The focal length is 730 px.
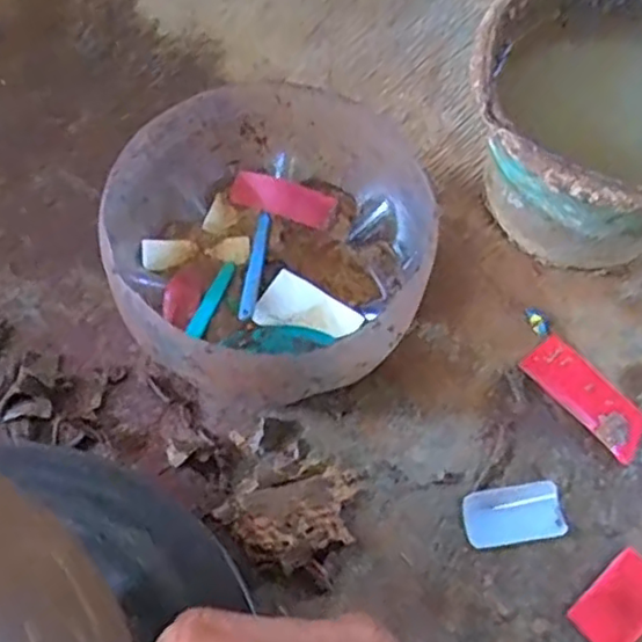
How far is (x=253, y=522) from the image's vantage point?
0.535m

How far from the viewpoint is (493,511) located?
1.831 ft

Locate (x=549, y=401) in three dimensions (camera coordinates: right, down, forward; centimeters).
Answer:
(18.6, 6.5, 60.5)

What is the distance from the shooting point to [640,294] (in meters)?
0.658

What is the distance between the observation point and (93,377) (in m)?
0.591

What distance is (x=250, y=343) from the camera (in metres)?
0.588

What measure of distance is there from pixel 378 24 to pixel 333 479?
0.502 meters

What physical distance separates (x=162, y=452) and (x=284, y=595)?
0.141 metres

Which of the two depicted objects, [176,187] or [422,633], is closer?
[422,633]

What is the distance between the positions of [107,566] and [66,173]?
1.244ft

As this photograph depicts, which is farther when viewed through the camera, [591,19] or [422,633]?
[591,19]

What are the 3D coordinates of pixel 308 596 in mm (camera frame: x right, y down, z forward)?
(-9, 195, 525)

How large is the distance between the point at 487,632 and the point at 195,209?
40.6 centimetres

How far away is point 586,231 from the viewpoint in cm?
57.6

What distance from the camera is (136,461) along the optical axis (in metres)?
0.563

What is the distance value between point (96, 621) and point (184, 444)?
0.316 m

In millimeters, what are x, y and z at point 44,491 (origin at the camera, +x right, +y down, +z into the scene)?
(-170, 105, 450)

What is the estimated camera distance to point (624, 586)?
0.535 m

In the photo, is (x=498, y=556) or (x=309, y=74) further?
(x=309, y=74)

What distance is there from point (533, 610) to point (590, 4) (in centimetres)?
50.0

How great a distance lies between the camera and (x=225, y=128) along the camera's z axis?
0.620 m

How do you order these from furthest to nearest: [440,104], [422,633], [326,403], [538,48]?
[440,104], [538,48], [326,403], [422,633]

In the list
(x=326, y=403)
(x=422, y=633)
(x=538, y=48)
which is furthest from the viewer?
(x=538, y=48)
